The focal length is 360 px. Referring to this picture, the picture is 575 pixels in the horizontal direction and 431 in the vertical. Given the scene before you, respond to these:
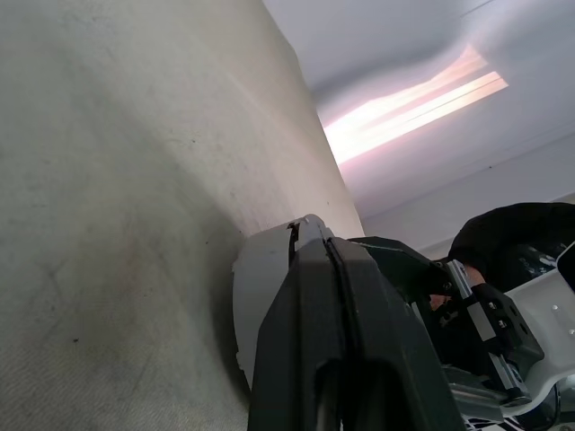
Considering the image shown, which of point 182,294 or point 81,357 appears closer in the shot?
point 81,357

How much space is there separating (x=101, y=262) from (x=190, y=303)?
35 millimetres

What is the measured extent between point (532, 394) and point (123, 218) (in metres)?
0.189

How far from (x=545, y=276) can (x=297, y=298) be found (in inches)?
7.06

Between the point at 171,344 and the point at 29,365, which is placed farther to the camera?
the point at 171,344

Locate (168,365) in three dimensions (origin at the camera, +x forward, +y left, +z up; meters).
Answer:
(0.101, 0.034, -0.042)

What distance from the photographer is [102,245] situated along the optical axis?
0.327ft

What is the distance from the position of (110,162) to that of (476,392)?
165mm

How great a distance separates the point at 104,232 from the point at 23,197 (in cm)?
2.2

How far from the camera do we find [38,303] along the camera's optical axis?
7.9 centimetres

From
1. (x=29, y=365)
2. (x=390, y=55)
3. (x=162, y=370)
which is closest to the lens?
(x=29, y=365)

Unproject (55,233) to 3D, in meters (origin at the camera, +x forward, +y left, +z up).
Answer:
(0.089, 0.059, -0.004)

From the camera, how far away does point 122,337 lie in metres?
0.093

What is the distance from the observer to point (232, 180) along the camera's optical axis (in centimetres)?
20.5

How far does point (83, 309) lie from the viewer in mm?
87

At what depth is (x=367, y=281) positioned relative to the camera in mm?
70

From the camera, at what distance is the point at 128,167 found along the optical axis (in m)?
0.125

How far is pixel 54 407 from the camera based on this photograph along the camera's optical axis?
73mm

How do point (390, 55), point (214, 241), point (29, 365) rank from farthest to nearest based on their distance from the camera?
1. point (390, 55)
2. point (214, 241)
3. point (29, 365)

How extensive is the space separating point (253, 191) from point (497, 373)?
16.0 centimetres

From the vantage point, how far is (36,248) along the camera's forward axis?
0.083 metres

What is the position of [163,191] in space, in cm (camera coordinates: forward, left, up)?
(13.8, 4.8, 1.0)

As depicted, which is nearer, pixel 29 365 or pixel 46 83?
pixel 29 365
